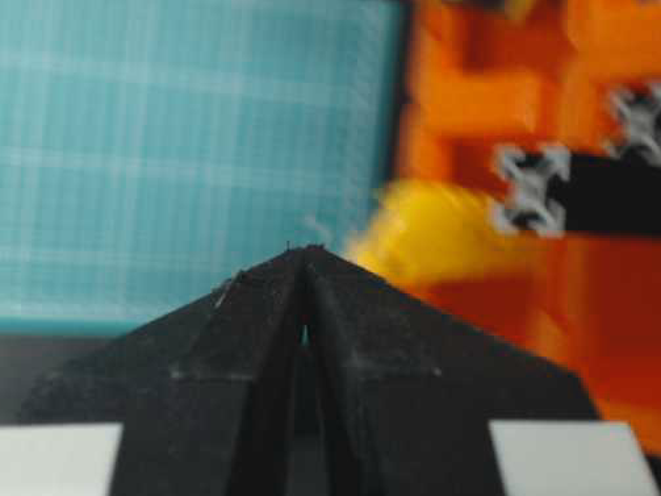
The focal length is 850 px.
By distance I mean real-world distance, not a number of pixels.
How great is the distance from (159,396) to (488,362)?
3.6 cm

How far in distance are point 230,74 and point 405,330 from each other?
0.361 meters

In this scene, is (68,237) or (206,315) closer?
(206,315)

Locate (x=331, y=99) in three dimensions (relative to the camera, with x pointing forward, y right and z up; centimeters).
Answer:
(46.3, 0.1, 8.1)

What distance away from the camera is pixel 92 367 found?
0.087 metres

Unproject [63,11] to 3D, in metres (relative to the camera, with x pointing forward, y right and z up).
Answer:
(0.418, -0.133, 0.118)

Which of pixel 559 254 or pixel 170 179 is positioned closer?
pixel 559 254

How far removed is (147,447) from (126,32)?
38.6 centimetres

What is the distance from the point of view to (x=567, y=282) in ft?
0.858

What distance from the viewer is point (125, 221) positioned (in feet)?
1.429

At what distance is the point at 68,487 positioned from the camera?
63 millimetres

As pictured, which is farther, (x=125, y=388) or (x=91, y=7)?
(x=91, y=7)

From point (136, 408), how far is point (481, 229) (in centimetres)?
25.3

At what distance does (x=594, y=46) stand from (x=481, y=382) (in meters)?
0.172

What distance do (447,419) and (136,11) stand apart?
389mm

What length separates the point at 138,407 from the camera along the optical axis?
7.9 cm

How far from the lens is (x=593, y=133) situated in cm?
24.0

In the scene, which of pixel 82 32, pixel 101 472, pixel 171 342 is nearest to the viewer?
pixel 101 472

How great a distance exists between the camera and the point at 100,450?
0.067m

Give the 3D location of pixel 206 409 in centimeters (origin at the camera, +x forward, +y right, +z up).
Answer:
(8.0, -1.2, -1.5)

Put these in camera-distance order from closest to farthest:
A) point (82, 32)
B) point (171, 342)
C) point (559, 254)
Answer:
point (171, 342) < point (559, 254) < point (82, 32)

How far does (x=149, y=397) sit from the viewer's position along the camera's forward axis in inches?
3.18

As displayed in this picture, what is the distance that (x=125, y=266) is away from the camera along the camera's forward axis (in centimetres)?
43.8
